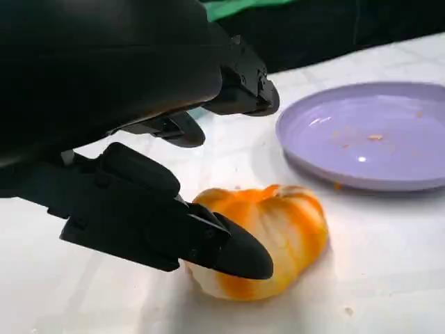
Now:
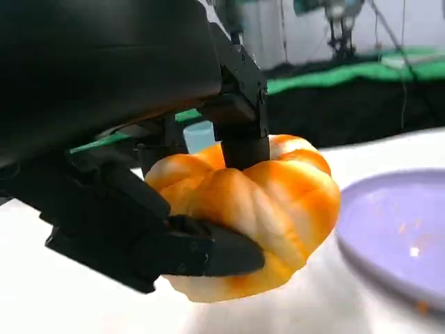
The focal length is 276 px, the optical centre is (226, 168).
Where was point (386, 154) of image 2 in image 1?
[330, 74]
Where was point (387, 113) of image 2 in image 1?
[339, 31]
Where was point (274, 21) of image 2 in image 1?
out of view
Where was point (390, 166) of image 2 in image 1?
[332, 85]
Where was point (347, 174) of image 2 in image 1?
[295, 94]
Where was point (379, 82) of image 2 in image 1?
out of view
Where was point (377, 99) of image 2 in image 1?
[330, 16]
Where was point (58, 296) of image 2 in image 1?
[48, 221]
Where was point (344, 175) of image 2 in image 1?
[292, 95]
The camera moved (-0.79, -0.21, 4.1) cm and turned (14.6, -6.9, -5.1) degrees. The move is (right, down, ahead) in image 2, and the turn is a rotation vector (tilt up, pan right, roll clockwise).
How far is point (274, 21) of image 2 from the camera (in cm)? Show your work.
In image 1: out of view, so can't triangulate
Depth by eye ≈ 164.2 cm
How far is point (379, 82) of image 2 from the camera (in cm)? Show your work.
In image 1: out of view, so can't triangulate
Depth by eye ≈ 76.3 cm
